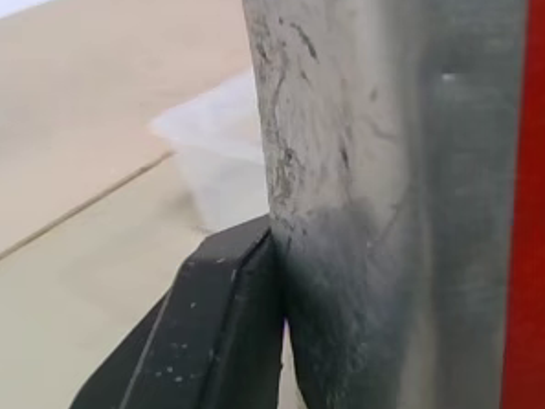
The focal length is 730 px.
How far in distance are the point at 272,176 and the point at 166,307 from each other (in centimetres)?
1.8

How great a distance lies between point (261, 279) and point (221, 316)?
0.011 m

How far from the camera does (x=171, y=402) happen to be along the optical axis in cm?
6.6

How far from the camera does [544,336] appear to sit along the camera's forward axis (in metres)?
0.065

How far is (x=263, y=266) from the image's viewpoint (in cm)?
8.6

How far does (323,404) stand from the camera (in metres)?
0.086

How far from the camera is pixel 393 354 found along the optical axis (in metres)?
0.072

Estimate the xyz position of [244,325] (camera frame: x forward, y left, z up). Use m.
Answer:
(0.078, 0.003, -0.013)

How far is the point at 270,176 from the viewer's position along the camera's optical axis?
0.272ft

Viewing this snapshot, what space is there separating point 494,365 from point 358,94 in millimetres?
29

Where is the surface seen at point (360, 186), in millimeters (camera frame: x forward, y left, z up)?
(66, -8, 2)

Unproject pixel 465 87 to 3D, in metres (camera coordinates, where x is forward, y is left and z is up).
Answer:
(0.057, -0.016, 0.010)

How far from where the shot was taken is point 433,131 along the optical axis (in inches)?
2.34

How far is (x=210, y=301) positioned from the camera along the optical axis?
3.08 inches

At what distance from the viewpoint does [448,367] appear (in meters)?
0.069

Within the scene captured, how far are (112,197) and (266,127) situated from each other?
255mm
